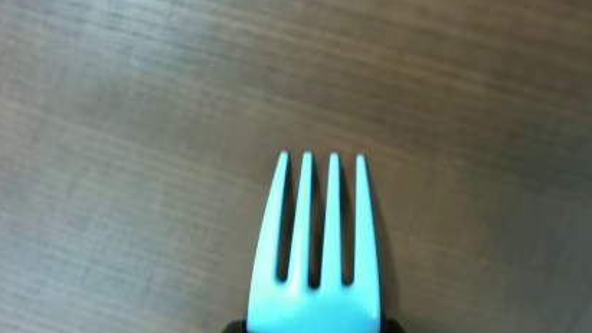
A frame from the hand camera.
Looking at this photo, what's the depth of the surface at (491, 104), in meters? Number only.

0.086

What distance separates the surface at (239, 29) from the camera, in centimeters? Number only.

8.7

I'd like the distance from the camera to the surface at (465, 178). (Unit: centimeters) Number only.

8.9

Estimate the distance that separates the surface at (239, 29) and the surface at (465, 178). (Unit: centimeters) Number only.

5.1

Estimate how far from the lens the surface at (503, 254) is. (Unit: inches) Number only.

3.6

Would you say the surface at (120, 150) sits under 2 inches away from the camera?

nope

